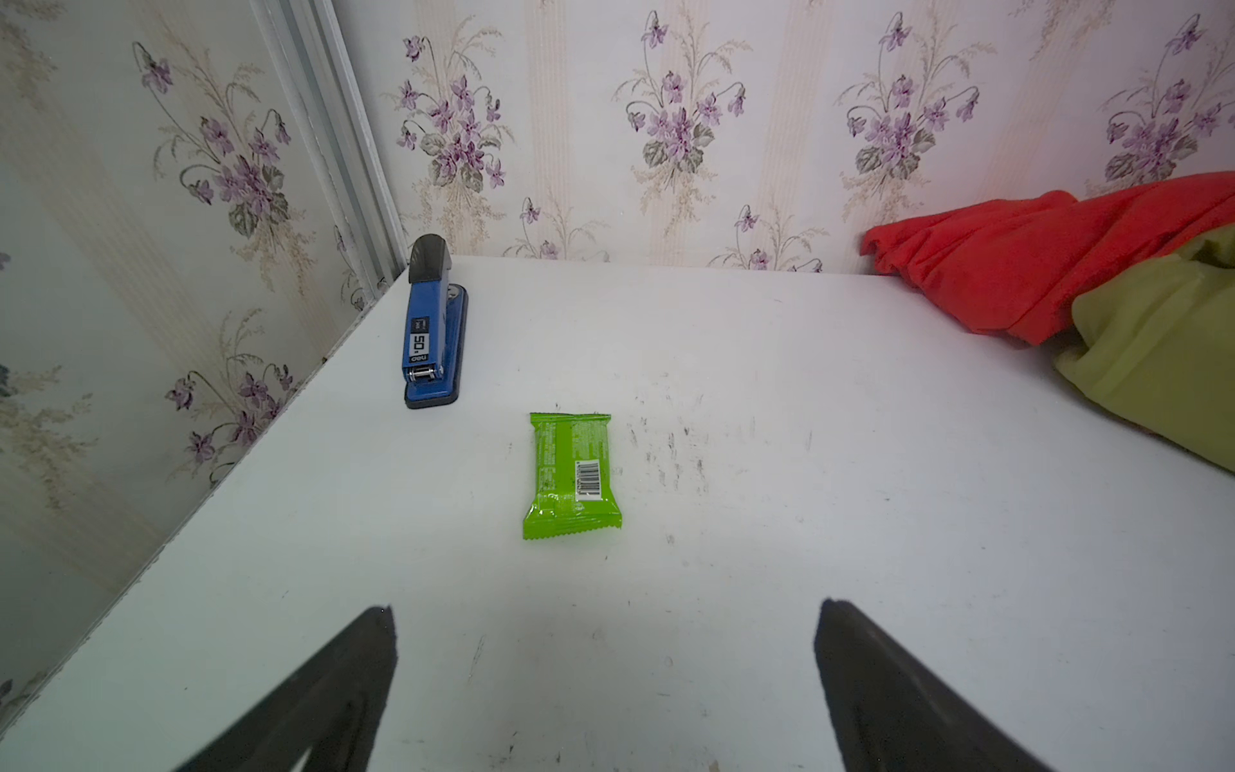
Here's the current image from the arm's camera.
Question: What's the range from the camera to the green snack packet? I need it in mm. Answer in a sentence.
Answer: It's about 243 mm away.

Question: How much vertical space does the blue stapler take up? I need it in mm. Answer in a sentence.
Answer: I'd say 57 mm.

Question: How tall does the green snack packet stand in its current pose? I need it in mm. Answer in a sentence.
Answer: It stands 16 mm high.

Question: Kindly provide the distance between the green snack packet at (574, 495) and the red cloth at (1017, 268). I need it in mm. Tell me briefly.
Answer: Just about 386 mm.

